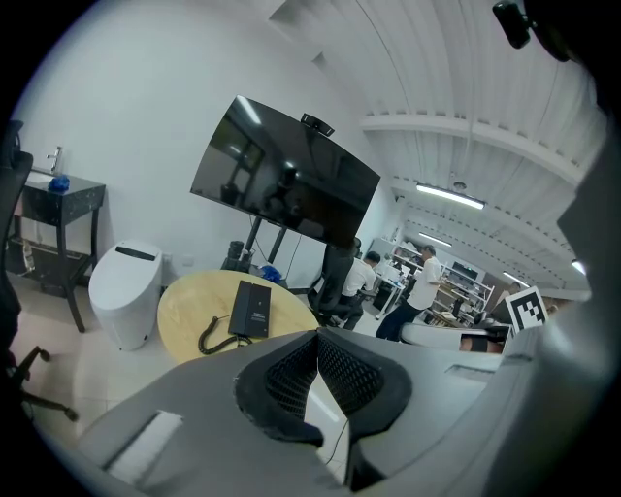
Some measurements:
camera range to the table @ (189, 304): 0.36 m
more distant: the point at (243, 230) or the telephone @ (253, 310): the point at (243, 230)
the point at (363, 331) distance from viewpoint: 1.89 m
Euclidean distance the table @ (189, 304) to the telephone @ (253, 310): 0.21 m
lens-to-point at (444, 199) distance: 2.42 m
farther-by the point at (408, 131) vs the point at (327, 352): 1.34 m
the point at (265, 192) depth (from camera): 0.84 m
real distance the point at (265, 192) to the point at (243, 230): 0.56 m
